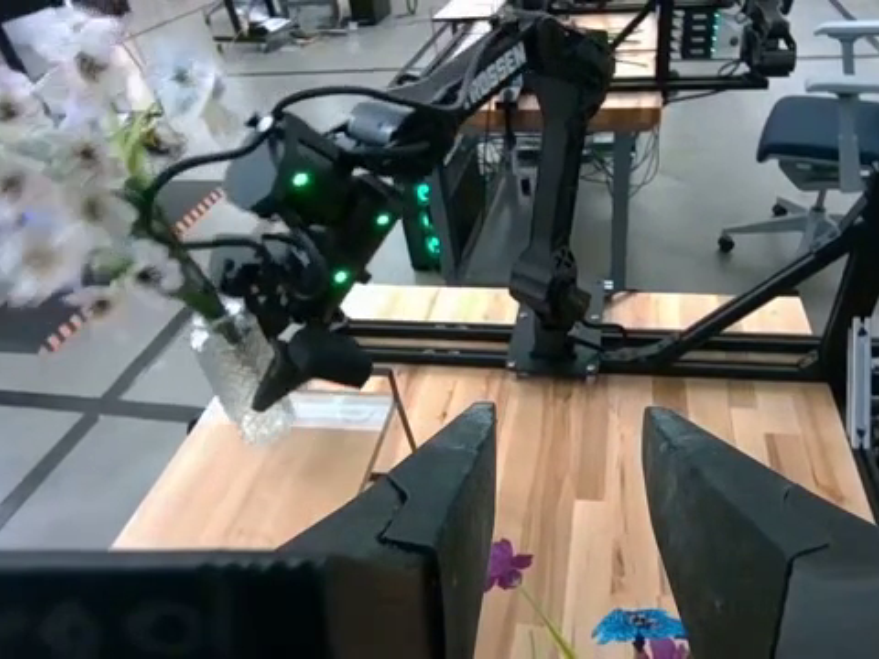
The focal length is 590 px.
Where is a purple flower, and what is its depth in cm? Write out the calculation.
Position in the image: (510, 564)
Opposite edges: (507, 589), (512, 543)
Size in pixels = sqrt((512 - 507)^2 + (589 - 543)^2) = 46 px
Actual size ≈ 4.5 cm
Depth = focal length * actual size / size in pixels = 590 * 4.5 / 46 = 57.7 cm
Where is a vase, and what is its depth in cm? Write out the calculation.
Position in the image: (229, 341)
Opposite edges: (212, 391), (268, 363)
Size in pixels = sqrt((268 - 212)^2 + (391 - 363)^2) = 63 px
Actual size ≈ 5.2 cm
Depth = focal length * actual size / size in pixels = 590 * 5.2 / 63 = 48.7 cm
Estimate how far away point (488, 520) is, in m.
0.095
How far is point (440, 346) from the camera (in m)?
0.874
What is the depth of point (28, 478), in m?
1.821
